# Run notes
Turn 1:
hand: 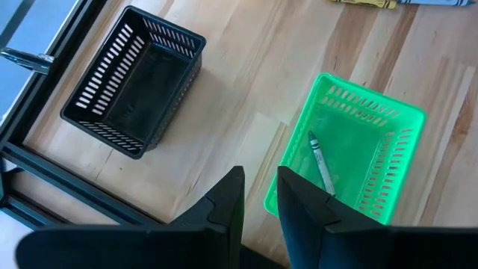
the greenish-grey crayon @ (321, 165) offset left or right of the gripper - Right 84 mm
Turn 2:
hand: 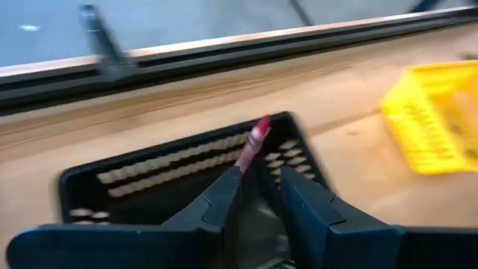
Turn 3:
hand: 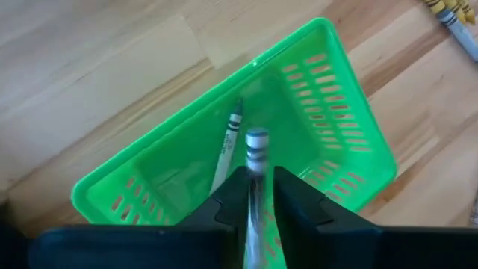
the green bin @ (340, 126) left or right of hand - Right
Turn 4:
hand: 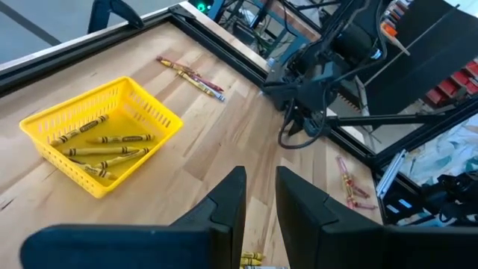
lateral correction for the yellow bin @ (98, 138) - Left
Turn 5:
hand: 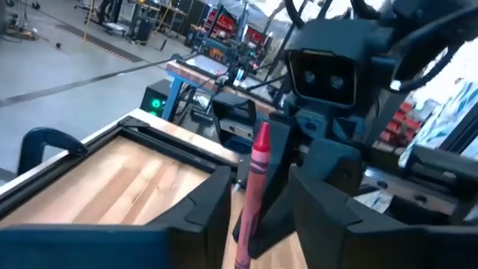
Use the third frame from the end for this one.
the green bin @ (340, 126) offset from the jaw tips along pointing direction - 61 mm
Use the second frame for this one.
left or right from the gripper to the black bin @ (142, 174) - Left
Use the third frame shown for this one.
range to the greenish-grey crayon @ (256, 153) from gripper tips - 16 mm
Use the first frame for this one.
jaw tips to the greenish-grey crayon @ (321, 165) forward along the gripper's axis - 157 mm
